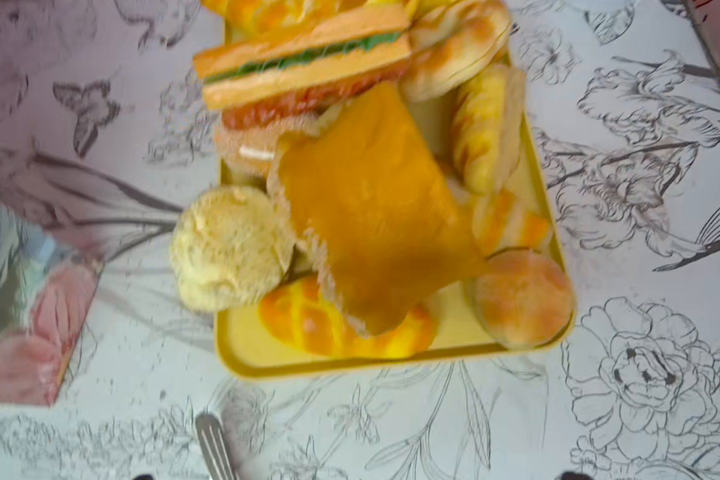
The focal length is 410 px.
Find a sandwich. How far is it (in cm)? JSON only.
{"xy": [282, 74], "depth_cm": 22.5}
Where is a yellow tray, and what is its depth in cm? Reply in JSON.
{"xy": [254, 355], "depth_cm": 31.2}
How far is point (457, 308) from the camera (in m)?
0.315
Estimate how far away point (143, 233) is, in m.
0.359
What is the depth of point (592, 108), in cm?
36.6
